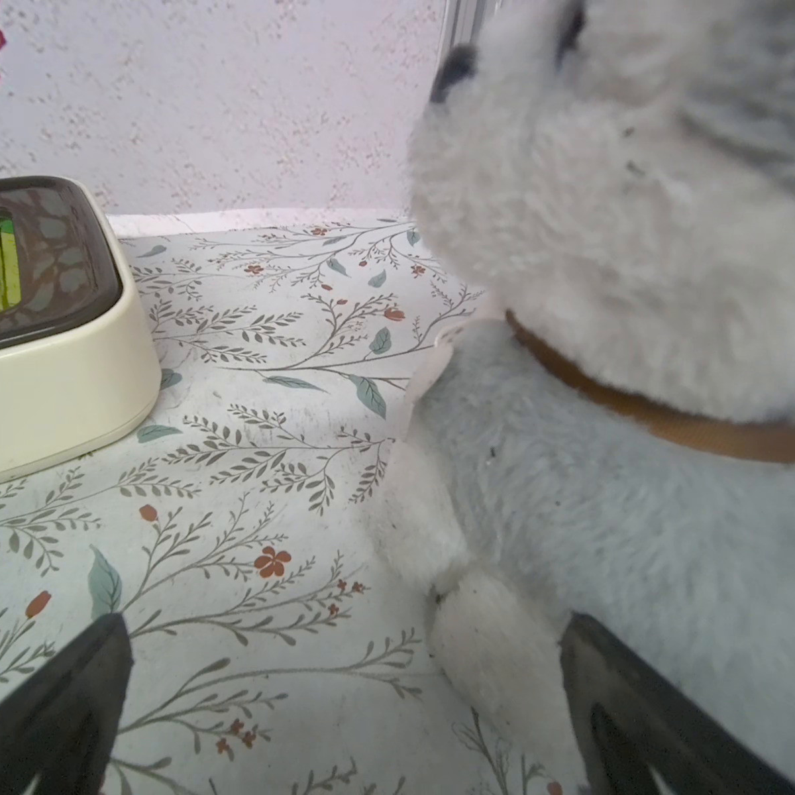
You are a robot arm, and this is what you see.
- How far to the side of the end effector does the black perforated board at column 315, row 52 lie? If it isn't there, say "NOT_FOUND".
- NOT_FOUND
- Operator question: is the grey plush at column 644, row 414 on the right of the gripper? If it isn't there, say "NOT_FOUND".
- Yes
